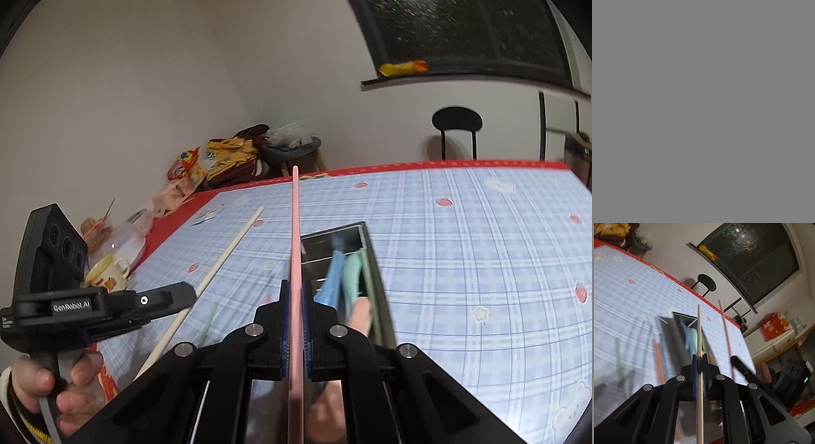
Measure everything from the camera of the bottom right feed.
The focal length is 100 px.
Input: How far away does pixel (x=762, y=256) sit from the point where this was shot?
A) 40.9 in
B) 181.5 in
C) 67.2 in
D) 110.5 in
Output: A)
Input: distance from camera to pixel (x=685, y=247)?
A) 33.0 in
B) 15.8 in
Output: A)
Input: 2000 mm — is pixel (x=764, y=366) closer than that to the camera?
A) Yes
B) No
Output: A)
